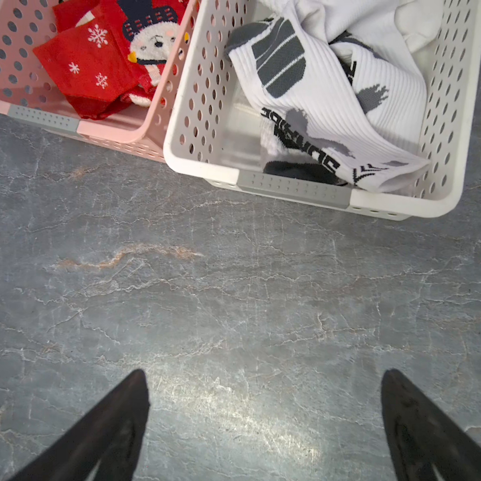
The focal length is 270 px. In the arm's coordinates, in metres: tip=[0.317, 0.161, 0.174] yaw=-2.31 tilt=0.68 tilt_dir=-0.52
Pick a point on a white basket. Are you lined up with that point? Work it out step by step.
White basket: pixel (213, 132)
Spot straight below the gripper: (293, 328)
Offset right in the image: about -0.075 m
Offset up in the image: about 0.178 m
Image right, in the arm's axes = (cos(yaw), sin(yaw)) = (cos(-2.31), sin(-2.31)) = (-0.674, -0.739)
Image up, in the arm's axes = (-sin(yaw), cos(yaw)) = (0.739, -0.674)
Move = offset right * image right + offset up * image up = -0.075 * (-0.674, -0.739) + 0.178 * (0.739, -0.674) = (0.182, -0.065) m
Goal = tip + move = (0.317, 0.161) + (0.182, -0.065) = (0.499, 0.096) m
Length of the move = sqrt(0.182^2 + (-0.065)^2) = 0.193 m
Lined up (within 0.02 m)? 0.193 >= 0.02, so no
